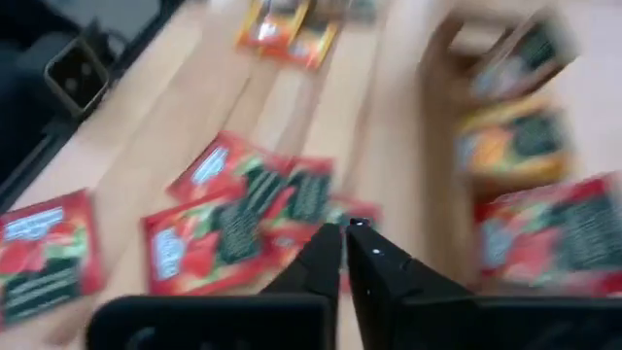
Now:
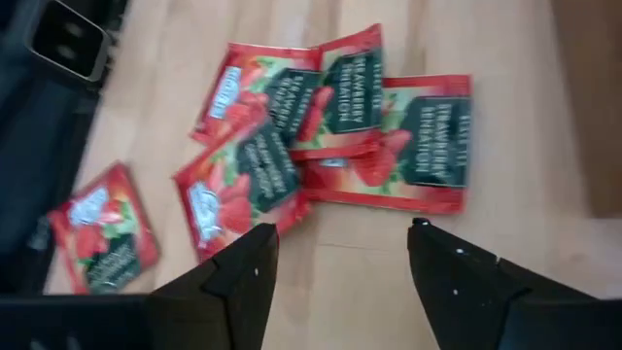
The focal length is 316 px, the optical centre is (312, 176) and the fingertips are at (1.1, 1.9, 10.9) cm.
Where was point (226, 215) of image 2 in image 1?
[189, 261]
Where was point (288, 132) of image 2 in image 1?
[257, 210]
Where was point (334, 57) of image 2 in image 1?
[299, 169]
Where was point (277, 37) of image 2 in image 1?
[259, 139]
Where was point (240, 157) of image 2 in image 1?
[214, 217]
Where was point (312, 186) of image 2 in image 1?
[266, 254]
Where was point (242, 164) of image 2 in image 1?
[215, 224]
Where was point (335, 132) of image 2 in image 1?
[292, 219]
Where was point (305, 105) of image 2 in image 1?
[274, 194]
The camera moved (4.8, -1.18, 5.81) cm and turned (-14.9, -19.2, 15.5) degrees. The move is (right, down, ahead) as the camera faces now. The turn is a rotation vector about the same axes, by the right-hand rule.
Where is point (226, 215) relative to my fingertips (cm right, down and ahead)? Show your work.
Match in image 1: (189, 261)
Lens distortion: small
Without the rotation = (189, 261) rotated by (14.9, 19.2, -15.5) degrees = (316, 188)
Parallax in x = 316 - 226 = 90 px
Pixels from centre = 316 - 312 = 4 px
Depth = (focal length * move right - pixels from centre * move ahead) / parallax = (316 * 4.8 - 4 * 5.81) / 90 = (1516.8 - 23.24) / 90 = 1493.56 / 90 = 16.6 cm
Right of the camera = (x - centre x) * depth / focal length = (226 - 312) * 16.6 / 316 = -4.5 cm
Down from the camera = (y - centre y) * depth / focal length = (215 - 176) * 16.6 / 316 = 2.0 cm
From the fingertips = (right, down, depth) - fingertips = (-4.5, 2.0, 16.6) - (1.1, 1.9, 10.9) = (-5.6, 0.1, 5.7) cm
Would the fingertips close on that exact spot? no
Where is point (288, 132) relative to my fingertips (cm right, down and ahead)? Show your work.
Match in image 1: (257, 210)
Lens distortion: small
Without the rotation = (257, 210) rotated by (14.9, 19.2, -15.5) degrees = (363, 127)
Parallax in x = 363 - 288 = 75 px
Pixels from centre = 363 - 312 = 51 px
Depth = (focal length * move right - pixels from centre * move ahead) / parallax = (316 * 4.8 - 51 * 5.81) / 75 = (1516.8 - 296.31) / 75 = 1220.49 / 75 = 16.3 cm
Right of the camera = (x - centre x) * depth / focal length = (288 - 312) * 16.3 / 316 = -1.2 cm
Down from the camera = (y - centre y) * depth / focal length = (132 - 176) * 16.3 / 316 = -2.3 cm
From the fingertips = (right, down, depth) - fingertips = (-1.2, -2.3, 16.3) - (1.1, 1.9, 10.9) = (-2.3, -4.2, 5.4) cm
Would the fingertips close on that exact spot? no
